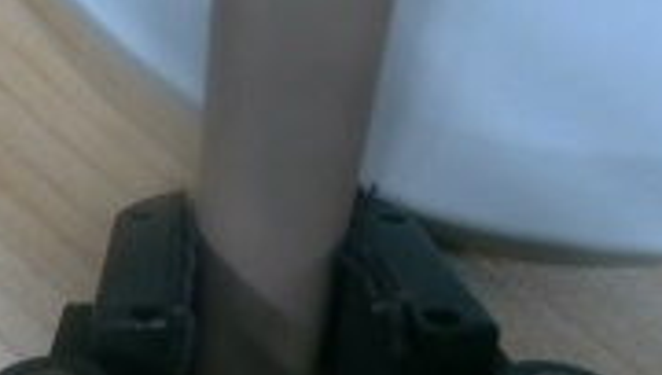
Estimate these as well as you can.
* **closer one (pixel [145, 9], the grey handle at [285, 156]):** The grey handle at [285, 156].
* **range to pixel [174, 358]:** 72 mm.
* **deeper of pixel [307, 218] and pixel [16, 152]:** Pixel [16, 152].
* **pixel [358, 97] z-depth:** 78 mm.
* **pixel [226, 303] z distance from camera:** 84 mm.
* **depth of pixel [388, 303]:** 78 mm.
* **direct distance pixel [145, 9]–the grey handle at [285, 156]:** 41 mm.
